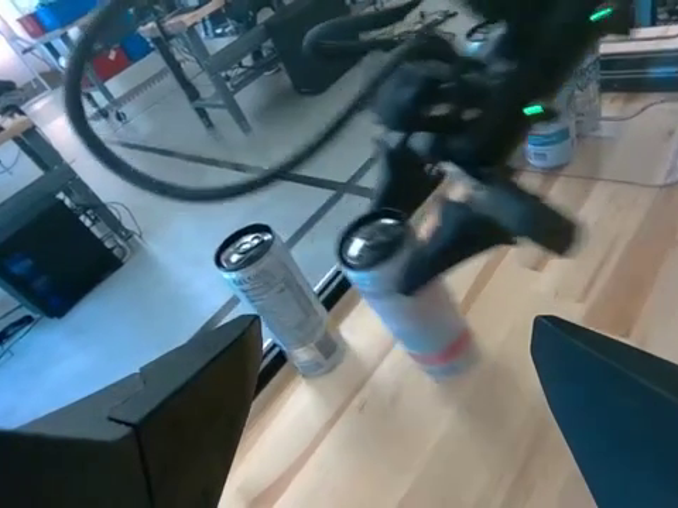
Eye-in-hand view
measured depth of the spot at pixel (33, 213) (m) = 2.38
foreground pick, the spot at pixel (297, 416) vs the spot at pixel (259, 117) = spot at pixel (297, 416)
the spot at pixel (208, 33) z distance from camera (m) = 3.54
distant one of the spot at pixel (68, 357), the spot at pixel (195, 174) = spot at pixel (195, 174)
